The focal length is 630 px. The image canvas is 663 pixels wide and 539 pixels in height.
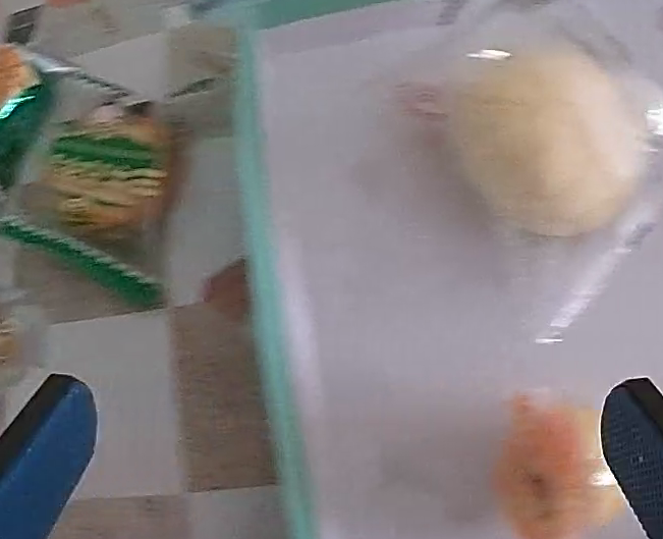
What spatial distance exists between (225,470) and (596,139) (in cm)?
14.5

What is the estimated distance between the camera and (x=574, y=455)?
0.132 meters

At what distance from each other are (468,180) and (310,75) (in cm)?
7.1

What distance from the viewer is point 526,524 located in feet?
0.490

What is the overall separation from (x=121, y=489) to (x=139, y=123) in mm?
122

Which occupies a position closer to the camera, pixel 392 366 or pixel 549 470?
pixel 549 470

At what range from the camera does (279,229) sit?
0.664ft

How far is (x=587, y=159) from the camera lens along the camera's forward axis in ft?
0.528

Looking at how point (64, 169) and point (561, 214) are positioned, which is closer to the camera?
point (561, 214)

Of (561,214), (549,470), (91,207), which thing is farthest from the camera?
(91,207)

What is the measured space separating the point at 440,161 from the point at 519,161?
0.146 feet

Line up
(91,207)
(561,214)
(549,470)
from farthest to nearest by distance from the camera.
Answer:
(91,207)
(561,214)
(549,470)

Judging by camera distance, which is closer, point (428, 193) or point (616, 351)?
point (616, 351)

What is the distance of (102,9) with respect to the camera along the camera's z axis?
256 millimetres

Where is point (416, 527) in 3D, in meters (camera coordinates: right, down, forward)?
(0.024, 0.074, 0.168)

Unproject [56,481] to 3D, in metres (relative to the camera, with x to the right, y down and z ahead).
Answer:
(-0.044, 0.035, 0.091)

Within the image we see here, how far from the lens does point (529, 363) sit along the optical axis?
0.178 metres

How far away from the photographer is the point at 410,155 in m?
0.206

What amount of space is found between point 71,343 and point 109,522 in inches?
2.45

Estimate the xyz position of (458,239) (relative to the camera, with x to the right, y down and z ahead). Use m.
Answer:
(0.040, -0.009, 0.194)

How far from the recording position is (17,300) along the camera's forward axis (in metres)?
0.212

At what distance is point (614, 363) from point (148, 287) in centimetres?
14.9

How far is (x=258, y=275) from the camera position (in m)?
0.169
